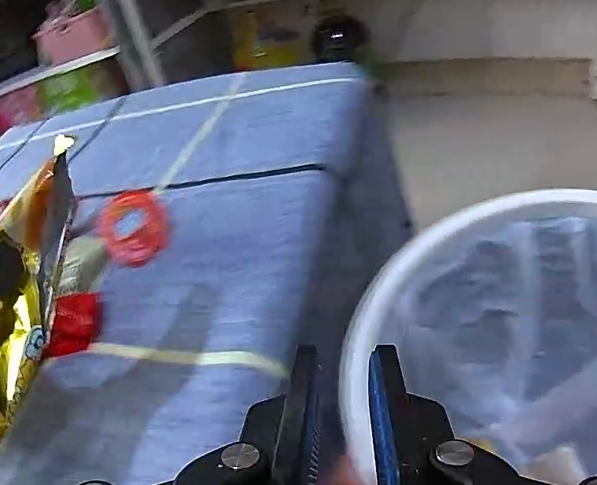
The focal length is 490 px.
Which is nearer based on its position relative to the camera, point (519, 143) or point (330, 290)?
point (330, 290)

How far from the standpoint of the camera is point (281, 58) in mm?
1223

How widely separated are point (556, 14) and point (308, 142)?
104.6 centimetres

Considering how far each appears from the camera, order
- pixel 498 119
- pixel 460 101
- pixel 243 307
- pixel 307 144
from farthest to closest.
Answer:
pixel 460 101 > pixel 498 119 > pixel 307 144 > pixel 243 307

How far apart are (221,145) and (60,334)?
0.213 meters

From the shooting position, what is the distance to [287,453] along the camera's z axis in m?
0.081

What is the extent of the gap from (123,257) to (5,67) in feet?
4.144

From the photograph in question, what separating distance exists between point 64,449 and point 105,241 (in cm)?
13.5

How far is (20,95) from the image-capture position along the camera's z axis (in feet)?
3.980

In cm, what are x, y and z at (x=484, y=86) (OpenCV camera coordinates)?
(50.3, -43.0, 121.2)

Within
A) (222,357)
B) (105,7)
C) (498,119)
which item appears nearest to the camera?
(222,357)

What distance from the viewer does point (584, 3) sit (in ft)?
3.148

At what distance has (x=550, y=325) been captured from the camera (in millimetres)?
315

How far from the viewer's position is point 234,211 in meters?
0.321

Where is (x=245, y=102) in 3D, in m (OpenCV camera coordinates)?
(-0.053, -0.137, 0.462)

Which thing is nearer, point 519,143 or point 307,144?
point 307,144

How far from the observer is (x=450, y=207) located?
91.9 cm

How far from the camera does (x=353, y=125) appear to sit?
0.390 m

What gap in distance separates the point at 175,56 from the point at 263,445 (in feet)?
3.737

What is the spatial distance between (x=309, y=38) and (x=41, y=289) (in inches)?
46.78

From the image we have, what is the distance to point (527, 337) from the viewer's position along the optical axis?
325mm

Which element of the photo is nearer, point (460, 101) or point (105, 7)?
point (105, 7)

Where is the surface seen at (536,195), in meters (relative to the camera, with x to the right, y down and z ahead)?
(0.150, -0.030, 0.280)
